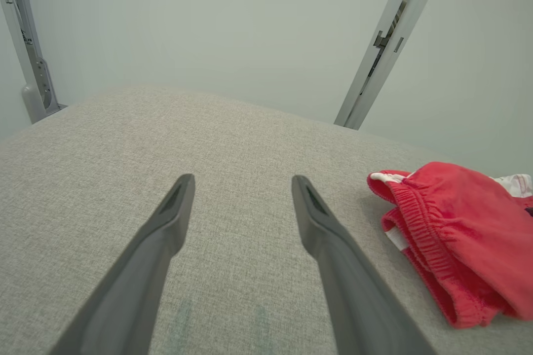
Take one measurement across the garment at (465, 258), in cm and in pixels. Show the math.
Real span ≈ 12.2 cm
Endpoints: (453, 164), (474, 325)
Span in pixels = √((474 − 453)² + (325 − 164)²) = 162 px
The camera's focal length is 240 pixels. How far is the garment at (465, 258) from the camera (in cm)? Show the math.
Depth = focal length × real span ÷ span in pixels = 240 × 12.2 ÷ 162 = 18.1 cm
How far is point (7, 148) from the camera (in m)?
0.249
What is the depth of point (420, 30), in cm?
54.5
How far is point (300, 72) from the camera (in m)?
0.659
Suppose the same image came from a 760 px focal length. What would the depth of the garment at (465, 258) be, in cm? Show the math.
Depth = focal length × real span ÷ span in pixels = 760 × 12.2 ÷ 162 = 57.2 cm
